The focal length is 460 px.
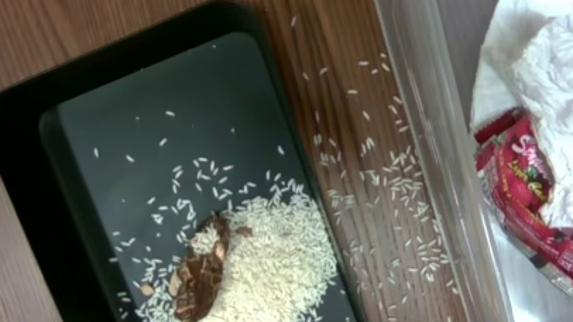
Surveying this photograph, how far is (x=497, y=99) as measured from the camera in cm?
26.9

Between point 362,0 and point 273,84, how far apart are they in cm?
7.6

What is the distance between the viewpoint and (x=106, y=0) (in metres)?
0.312

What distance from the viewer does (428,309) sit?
0.994 feet

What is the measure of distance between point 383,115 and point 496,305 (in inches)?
5.76

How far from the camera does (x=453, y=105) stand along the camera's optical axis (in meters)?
0.276

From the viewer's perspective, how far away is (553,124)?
9.83 inches

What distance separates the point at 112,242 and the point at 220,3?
179mm

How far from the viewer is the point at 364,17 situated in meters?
0.295

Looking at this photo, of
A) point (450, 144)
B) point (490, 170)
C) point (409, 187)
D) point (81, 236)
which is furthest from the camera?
point (81, 236)

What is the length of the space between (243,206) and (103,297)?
12.4 centimetres

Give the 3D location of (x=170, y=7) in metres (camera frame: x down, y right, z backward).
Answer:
(-0.099, -0.076, -0.308)

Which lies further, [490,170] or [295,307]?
[295,307]

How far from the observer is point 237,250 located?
307 mm

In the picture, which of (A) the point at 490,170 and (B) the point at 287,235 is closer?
(A) the point at 490,170

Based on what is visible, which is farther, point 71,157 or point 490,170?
point 71,157

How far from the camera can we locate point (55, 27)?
318 mm

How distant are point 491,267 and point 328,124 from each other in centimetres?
13.9

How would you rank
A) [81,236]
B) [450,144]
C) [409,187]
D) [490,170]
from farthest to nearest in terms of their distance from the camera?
[81,236] → [409,187] → [450,144] → [490,170]

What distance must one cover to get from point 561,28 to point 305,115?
0.493ft

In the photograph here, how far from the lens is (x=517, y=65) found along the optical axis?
0.814ft

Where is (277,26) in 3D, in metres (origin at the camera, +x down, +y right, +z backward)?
(-0.086, -0.006, -0.301)

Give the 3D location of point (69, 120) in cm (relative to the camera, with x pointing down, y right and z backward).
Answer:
(-2.7, -14.9, -31.8)
